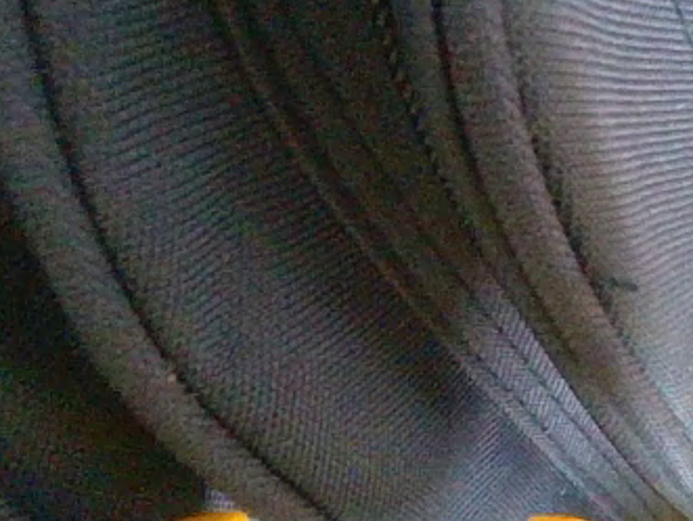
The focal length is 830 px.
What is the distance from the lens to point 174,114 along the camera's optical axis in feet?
0.225

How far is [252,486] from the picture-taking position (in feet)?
0.274

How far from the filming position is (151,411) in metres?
0.077

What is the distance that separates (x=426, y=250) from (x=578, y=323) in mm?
19

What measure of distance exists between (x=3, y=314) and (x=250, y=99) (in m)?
0.028

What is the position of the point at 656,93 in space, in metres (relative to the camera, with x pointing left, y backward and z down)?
(-0.031, -0.082, -0.017)

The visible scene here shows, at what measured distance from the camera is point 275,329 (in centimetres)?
8.0

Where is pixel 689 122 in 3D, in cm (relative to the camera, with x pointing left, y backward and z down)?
(-3.7, -8.8, -1.5)

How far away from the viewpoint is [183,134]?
0.070 m

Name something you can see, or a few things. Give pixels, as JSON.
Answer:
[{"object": "backpack", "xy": [340, 162]}]

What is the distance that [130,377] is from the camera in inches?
2.93

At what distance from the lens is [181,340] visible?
73mm

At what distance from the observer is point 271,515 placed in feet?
0.282

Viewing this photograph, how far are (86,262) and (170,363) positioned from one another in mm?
12

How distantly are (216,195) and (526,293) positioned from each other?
33 mm
